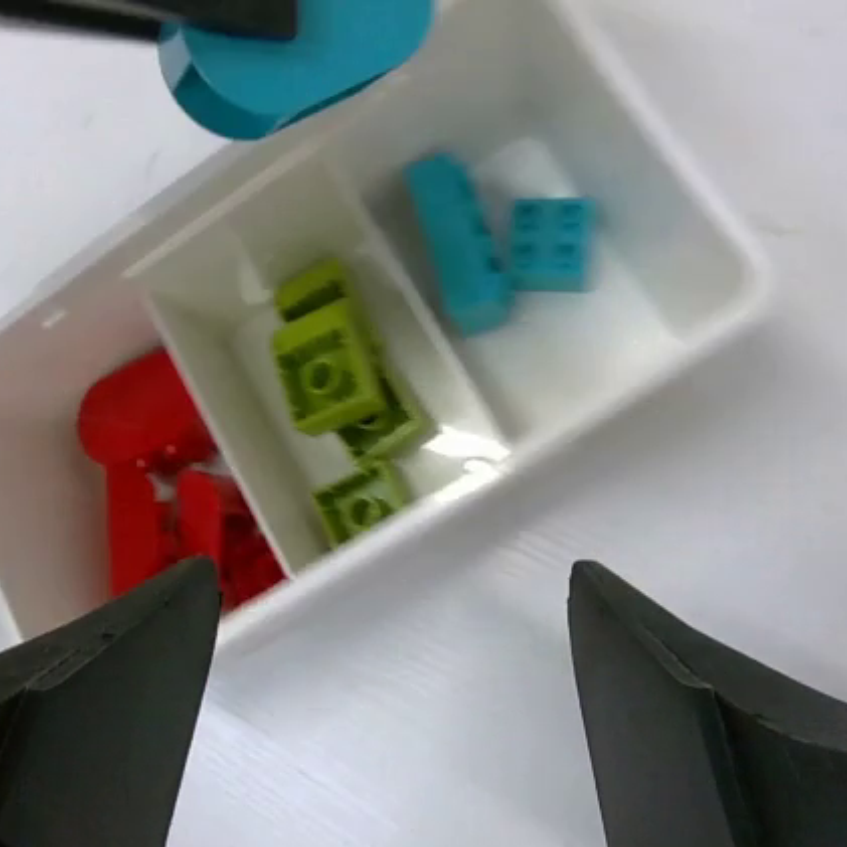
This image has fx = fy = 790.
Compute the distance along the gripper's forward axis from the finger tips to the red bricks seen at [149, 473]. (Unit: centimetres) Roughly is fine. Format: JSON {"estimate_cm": 13}
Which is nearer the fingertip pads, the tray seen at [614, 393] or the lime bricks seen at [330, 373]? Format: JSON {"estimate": "tray"}
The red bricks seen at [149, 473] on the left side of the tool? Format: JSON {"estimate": true}
